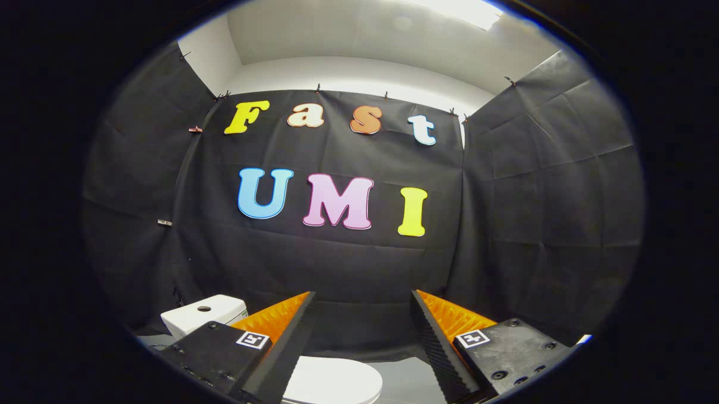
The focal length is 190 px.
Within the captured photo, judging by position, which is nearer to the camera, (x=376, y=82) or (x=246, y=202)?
(x=246, y=202)

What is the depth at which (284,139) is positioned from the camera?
104.9cm

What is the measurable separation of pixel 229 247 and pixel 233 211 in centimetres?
23.3

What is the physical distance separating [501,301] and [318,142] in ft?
4.685

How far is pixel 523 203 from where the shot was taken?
66.6cm

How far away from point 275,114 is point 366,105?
2.051ft

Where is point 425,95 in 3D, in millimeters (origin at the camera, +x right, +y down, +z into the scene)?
(575, -1098, 1364)

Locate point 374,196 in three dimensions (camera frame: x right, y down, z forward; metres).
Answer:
(0.084, -0.034, 1.041)

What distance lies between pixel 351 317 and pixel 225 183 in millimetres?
1160

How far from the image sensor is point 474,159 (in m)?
1.050

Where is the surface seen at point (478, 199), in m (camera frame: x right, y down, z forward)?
(0.700, -0.026, 0.969)

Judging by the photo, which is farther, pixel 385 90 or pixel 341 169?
pixel 385 90

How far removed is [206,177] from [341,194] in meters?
0.888

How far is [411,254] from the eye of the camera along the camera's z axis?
3.275 ft

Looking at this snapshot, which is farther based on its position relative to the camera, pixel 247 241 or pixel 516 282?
pixel 247 241

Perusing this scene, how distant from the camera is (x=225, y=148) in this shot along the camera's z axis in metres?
0.965

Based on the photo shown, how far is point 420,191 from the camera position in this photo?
3.523 feet

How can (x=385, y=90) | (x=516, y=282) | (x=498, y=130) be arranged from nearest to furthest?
(x=516, y=282) → (x=498, y=130) → (x=385, y=90)

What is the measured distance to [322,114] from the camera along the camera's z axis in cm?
112.4

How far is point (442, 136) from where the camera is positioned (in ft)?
3.914

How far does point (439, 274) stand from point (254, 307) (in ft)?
3.762

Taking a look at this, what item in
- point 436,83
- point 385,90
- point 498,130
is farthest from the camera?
point 436,83

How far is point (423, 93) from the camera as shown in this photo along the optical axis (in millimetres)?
1379
